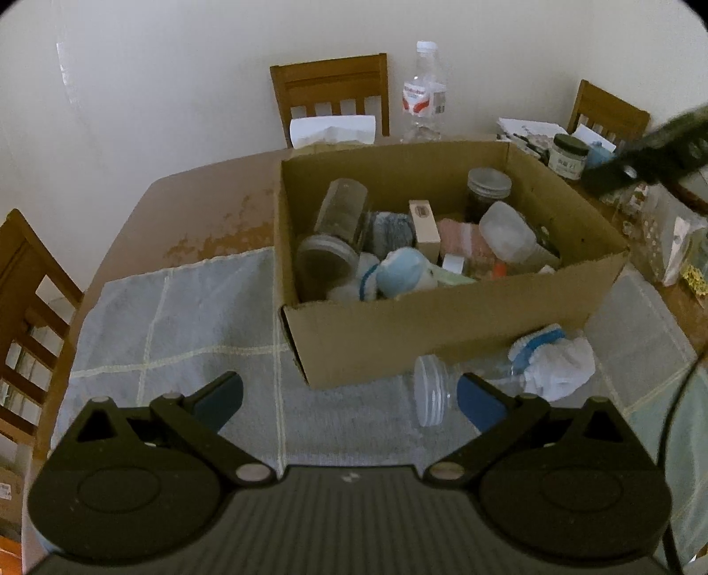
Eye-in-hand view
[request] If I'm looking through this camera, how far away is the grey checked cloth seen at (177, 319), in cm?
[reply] 32.2 cm
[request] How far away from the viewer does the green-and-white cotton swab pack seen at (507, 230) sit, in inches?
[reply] 11.5 in
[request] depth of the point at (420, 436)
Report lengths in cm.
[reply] 23.1 cm
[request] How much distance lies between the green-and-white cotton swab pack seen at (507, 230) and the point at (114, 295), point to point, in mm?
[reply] 476 mm
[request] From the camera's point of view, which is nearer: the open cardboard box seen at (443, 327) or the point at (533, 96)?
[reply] The open cardboard box seen at (443, 327)
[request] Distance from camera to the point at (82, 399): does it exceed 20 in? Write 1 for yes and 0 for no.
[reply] 0
